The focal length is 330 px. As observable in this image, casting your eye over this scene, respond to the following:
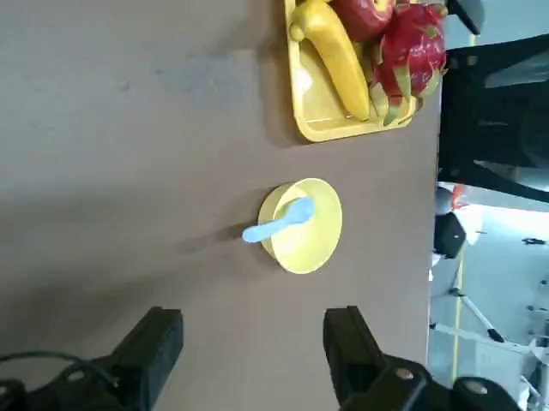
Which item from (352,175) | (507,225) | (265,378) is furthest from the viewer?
(507,225)

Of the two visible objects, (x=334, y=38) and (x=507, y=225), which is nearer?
(x=334, y=38)

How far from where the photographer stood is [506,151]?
116.5 centimetres

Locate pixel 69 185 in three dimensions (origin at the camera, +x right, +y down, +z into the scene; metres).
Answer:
(-0.179, -0.021, 0.285)

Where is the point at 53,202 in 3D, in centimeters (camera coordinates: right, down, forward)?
(-19.0, -0.6, 27.9)

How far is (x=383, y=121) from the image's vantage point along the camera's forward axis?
47.9cm

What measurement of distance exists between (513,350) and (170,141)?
250.0cm

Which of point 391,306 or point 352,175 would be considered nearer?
point 352,175

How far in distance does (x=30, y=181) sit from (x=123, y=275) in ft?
0.377

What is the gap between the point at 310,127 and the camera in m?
0.435

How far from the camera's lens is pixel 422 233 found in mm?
680

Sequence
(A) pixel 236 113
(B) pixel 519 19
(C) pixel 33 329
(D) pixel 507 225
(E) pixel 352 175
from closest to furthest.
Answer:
(C) pixel 33 329 < (A) pixel 236 113 < (E) pixel 352 175 < (D) pixel 507 225 < (B) pixel 519 19

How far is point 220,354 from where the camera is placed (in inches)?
16.11

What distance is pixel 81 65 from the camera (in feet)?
0.911

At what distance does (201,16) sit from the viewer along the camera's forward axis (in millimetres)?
335

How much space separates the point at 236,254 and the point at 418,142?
421 mm

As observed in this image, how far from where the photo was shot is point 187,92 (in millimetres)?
337

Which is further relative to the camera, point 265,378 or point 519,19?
point 519,19

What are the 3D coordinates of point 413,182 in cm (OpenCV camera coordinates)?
(26.1, -5.0, 63.1)

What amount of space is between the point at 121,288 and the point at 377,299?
0.450 metres

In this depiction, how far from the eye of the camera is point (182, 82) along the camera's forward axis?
33.3 cm

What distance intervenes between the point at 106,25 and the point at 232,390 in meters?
0.431

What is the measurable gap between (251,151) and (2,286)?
266 mm
